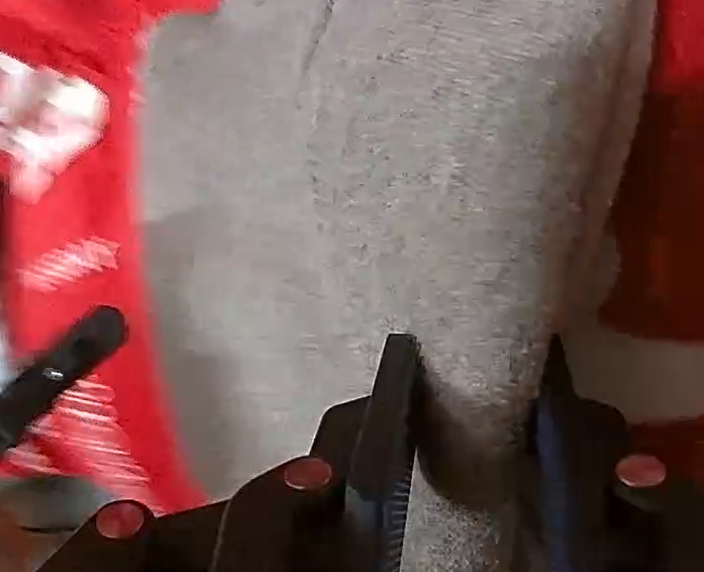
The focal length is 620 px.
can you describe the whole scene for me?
a piece of grey fabric fills most of the view, lying over a red surface with some blurry white markings. a black gripper with reddish round joints reaches in from the bottom, its two jaws on either side of a fold in the fabric. another dark, rounded rod-like thing pokes in from the left.
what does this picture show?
a black gripper is closing around a fold of grey fabric, with a bright red surface behind it.
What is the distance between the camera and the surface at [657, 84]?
About 14.0 centimeters from the camera.
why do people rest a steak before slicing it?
so it keeps more of its juices
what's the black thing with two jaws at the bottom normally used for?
gripping and picking things up
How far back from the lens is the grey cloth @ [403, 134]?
13.6 centimeters.
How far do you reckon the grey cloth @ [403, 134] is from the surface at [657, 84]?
I get 6.9 centimeters.
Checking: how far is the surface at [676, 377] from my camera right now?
It's 14.5 centimeters away.
